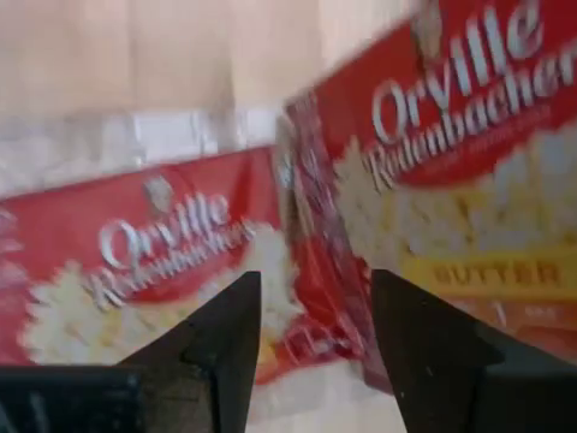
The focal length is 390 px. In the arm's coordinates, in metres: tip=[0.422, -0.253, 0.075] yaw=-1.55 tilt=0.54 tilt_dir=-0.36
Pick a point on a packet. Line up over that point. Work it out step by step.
Packet: pixel (480, 131)
Going straight down, the gripper lands at: (276, 281)
Gap right in the picture ≈ 0.038 m
Gap up in the picture ≈ 0.039 m
Picture right, in the arm's axes = (cos(yaw), sin(yaw)) = (cos(-1.55), sin(-1.55)) = (0.021, -1.000)
Picture up, in the arm's axes = (-sin(yaw), cos(yaw)) = (1.000, 0.021)
Move = gap right × picture right + gap up × picture up = 0.038 × (0.021, -1.000) + 0.039 × (1.000, 0.021) = (0.040, -0.037) m
Target = tip + move = (0.422, -0.253) + (0.040, -0.037) = (0.462, -0.290) m
Length of the move = √(0.040² + (-0.037)²) = 0.054 m
Lined up before moving (within 0.02 m)? 0.054 ≥ 0.02, so no
